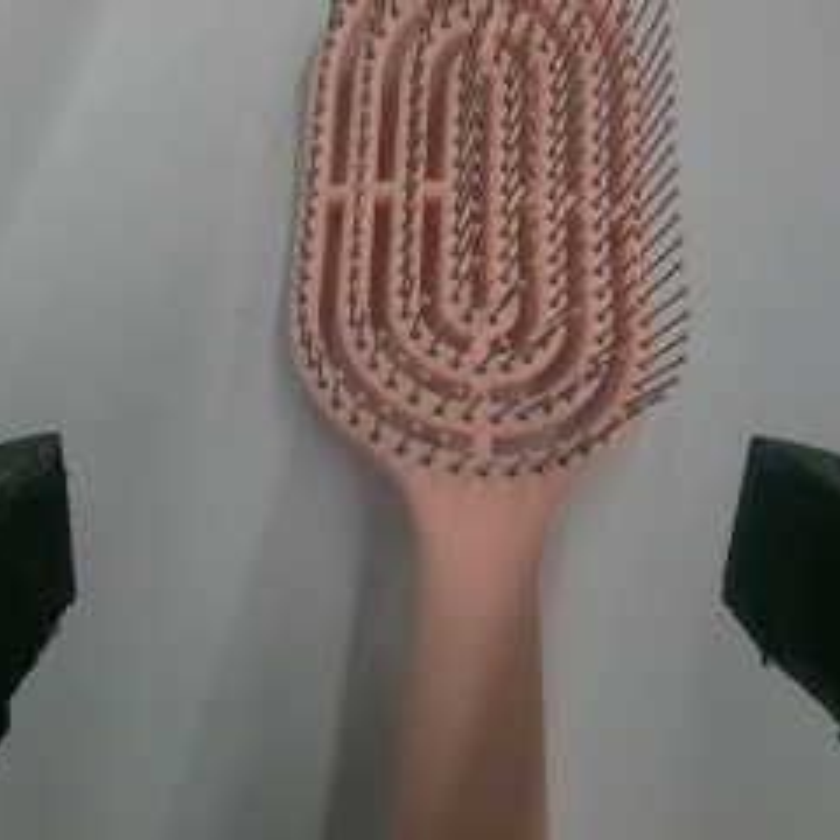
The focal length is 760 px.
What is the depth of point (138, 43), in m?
0.177
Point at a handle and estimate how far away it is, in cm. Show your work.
Location: (470, 775)
Edges: (416, 661), (542, 662)
Span in pixels = √((542 − 416)² + (662 − 661)²) = 126 px
Actual span ≈ 2.0 cm
Depth = focal length × actual span ÷ span in pixels = 760 × 2.0 ÷ 126 = 12.1 cm
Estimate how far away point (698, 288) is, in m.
0.161
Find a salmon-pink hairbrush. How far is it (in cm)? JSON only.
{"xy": [488, 316], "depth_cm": 14.2}
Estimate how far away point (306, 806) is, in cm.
14.0
